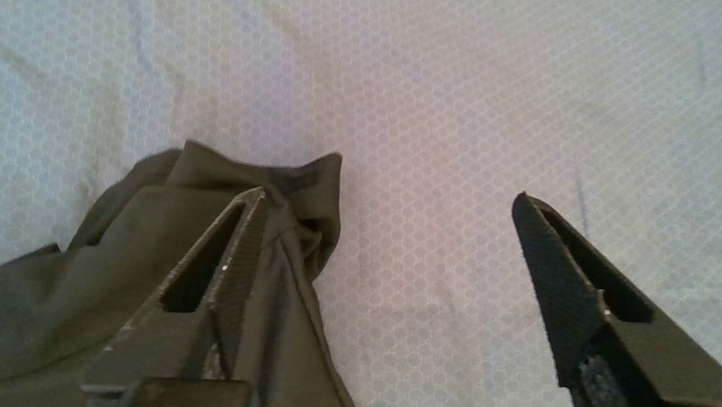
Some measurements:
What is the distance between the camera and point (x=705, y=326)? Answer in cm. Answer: Depth: 23.7 centimeters.
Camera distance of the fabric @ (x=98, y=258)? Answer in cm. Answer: Estimated at 17.8 centimeters.
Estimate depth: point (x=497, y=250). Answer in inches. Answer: Depth: 9.1 inches.
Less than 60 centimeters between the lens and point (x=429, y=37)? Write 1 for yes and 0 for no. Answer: 1
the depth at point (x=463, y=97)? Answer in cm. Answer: The camera is 25.4 centimeters from point (x=463, y=97).
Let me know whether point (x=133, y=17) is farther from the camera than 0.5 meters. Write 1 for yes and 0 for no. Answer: 0
